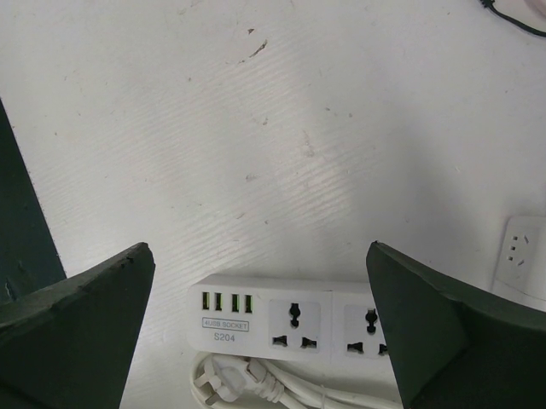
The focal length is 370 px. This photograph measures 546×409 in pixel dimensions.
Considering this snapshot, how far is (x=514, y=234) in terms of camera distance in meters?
0.23

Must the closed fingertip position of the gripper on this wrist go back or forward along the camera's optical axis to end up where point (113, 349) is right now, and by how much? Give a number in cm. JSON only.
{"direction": "back", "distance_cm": 4.0}

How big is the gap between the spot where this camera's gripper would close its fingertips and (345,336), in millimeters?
122

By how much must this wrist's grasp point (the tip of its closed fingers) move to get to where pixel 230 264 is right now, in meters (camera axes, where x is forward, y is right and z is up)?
(0.133, -0.027, -0.028)

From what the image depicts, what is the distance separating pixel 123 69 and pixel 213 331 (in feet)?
0.73

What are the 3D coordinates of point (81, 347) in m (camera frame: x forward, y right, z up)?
(0.089, -0.048, -0.036)

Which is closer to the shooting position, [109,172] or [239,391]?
[239,391]

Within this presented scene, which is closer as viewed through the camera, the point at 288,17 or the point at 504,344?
the point at 504,344

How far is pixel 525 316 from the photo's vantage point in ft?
0.25

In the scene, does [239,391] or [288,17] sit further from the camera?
[288,17]

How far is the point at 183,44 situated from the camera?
290mm

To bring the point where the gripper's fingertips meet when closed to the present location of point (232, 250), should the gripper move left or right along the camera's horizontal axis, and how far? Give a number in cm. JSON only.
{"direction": "left", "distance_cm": 2.6}

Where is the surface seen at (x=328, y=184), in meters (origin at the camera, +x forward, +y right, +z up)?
(0.267, 0.040, 0.015)

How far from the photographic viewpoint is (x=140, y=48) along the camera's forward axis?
29.8 centimetres

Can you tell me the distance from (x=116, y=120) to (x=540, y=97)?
311mm

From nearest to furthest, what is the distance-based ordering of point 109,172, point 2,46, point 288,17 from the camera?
point 288,17, point 109,172, point 2,46

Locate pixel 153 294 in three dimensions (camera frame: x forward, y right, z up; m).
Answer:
(0.296, -0.098, -0.073)

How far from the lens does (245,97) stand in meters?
0.28

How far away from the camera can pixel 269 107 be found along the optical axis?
0.28m

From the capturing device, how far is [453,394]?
84mm

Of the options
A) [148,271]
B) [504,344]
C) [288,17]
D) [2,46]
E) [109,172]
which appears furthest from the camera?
[2,46]

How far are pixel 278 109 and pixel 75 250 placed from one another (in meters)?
0.21

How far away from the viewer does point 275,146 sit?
275mm

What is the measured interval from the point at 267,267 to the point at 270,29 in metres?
0.18

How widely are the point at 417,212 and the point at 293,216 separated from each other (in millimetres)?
87

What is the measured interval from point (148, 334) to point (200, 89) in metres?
0.20

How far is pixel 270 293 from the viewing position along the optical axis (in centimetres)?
24.7
